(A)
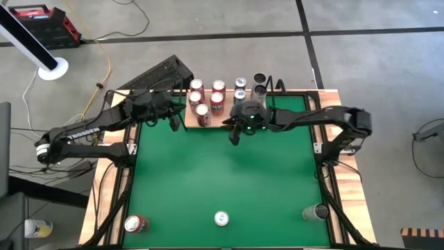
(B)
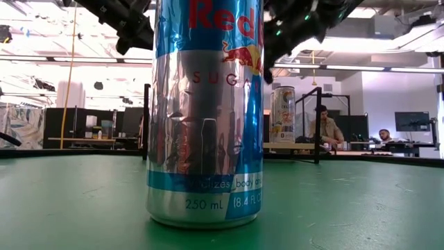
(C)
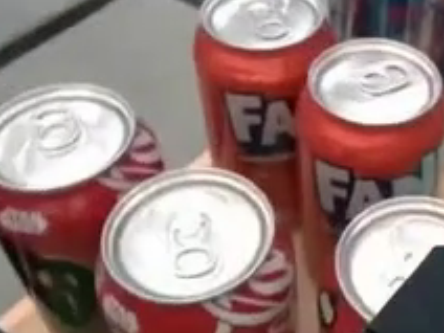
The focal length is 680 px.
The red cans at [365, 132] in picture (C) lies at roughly 10 in from the camera.
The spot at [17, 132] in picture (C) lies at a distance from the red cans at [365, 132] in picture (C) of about 5 in.
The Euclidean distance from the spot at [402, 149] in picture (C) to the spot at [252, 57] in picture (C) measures 3 in.
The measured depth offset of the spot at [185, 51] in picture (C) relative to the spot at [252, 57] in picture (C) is 58 in.
